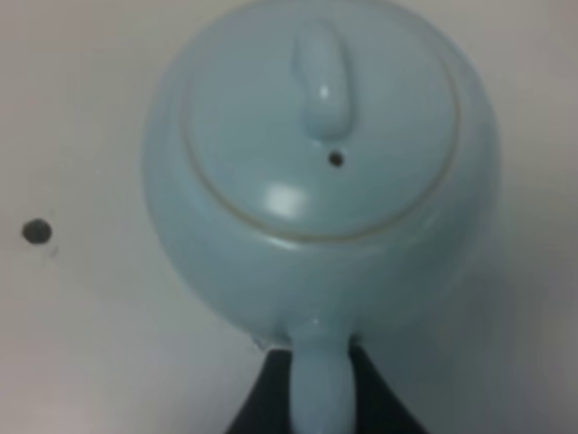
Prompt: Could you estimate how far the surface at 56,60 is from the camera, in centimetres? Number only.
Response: 20.2

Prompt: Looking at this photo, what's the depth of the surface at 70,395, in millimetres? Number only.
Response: 181

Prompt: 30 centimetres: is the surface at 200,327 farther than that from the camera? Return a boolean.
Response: False

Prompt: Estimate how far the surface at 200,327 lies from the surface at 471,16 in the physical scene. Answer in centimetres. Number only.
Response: 14.1

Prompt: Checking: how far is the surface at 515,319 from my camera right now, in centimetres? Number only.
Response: 19.5

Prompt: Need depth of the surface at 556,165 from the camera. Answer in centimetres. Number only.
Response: 20.7

